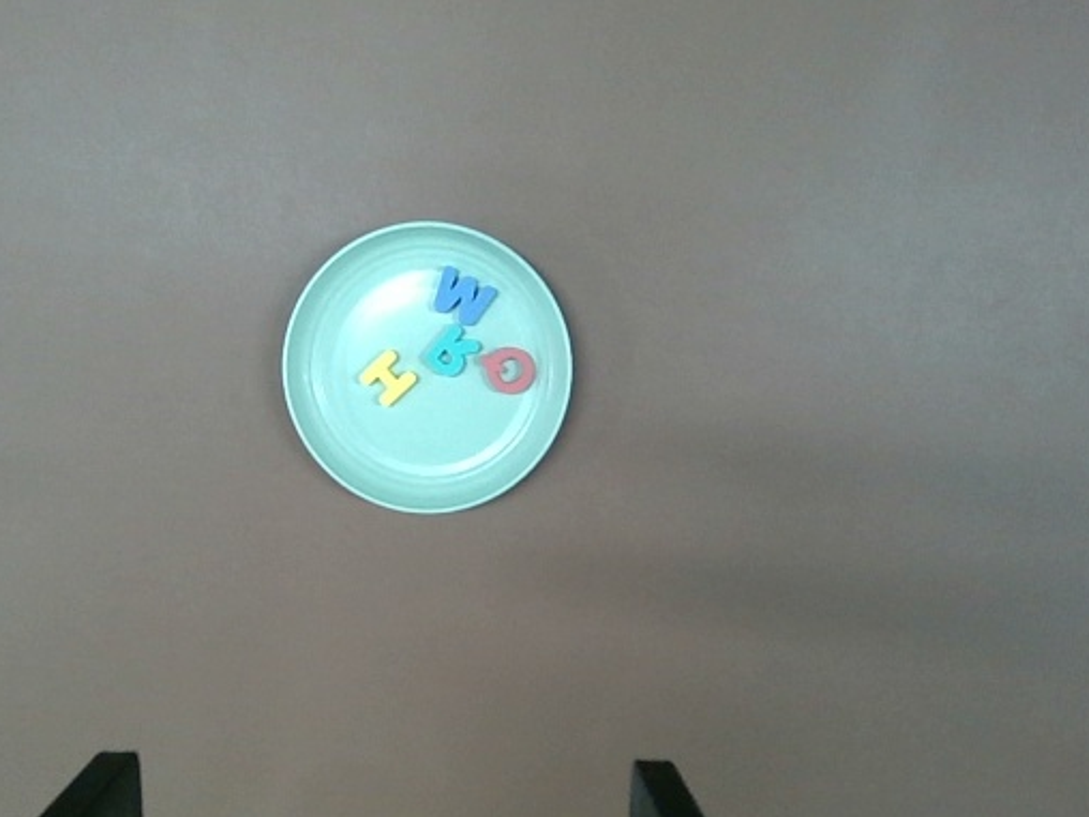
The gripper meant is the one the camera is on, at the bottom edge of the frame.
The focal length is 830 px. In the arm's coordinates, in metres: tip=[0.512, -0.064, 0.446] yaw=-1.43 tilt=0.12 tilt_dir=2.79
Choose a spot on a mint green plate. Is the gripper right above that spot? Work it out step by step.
Mint green plate: pixel (459, 429)
Where the gripper would land: (461, 453)
Error right in the image: about -0.002 m
Error up in the image: about 0.017 m
Image right, in the arm's axes = (cos(yaw), sin(yaw)) = (cos(-1.43), sin(-1.43)) = (0.140, -0.990)
Image up, in the arm's axes = (-sin(yaw), cos(yaw)) = (0.990, 0.140)
Move = error right * image right + error up * image up = -0.002 * (0.140, -0.990) + 0.017 * (0.990, 0.140) = (0.017, 0.004) m
Target = tip + move = (0.512, -0.064) + (0.017, 0.004) = (0.529, -0.060) m
Length of the move = sqrt(0.017^2 + 0.004^2) = 0.017 m
Lined up (within 0.02 m)? 0.017 < 0.02, so yes
